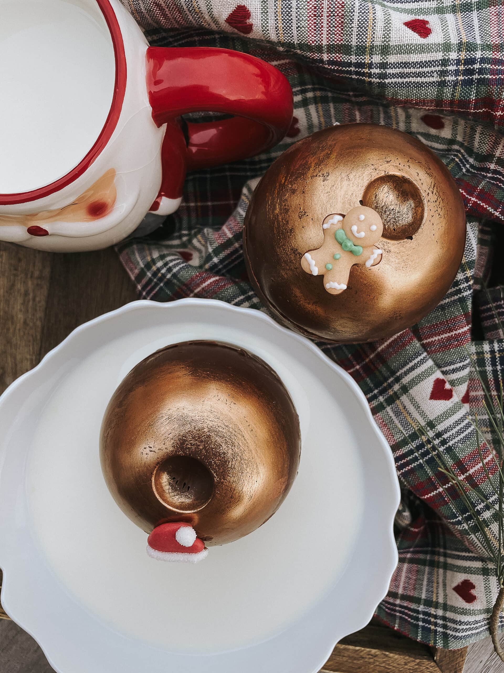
Question: what depth is the red santa hat decoration located at (176,544) at
Roughly is fine. Write numbers in words.
Answer: twenty-four centimetres

Question: what depth is the surface at (437,87) at
Roughly is fine. Write numbers in words.
Answer: twenty-eight centimetres

Question: what depth is the red mug handle at
Roughly is fine. Write numbers in words.
Answer: twenty-four centimetres

Question: what depth is the gold chocolate sphere located at (334,251) at
Roughly is fine. Write numbers in words.
Answer: twenty-three centimetres

Question: what depth is the surface at (435,453) at
Roughly is fine. Write numbers in words.
Answer: thirty-one centimetres

Question: what depth is the surface at (174,61) at
Roughly is fine. Write numbers in words.
Answer: twenty-four centimetres

Question: Along the viewing direction, how far away is the surface at (437,138)? Roughly is fine. Write numbers in words.
Answer: thirty-one centimetres

Question: How much is the distance from the red mug handle located at (214,94) to the gold chocolate sphere located at (334,251)? Roughly is fine. Write numbers in words.
Answer: six centimetres

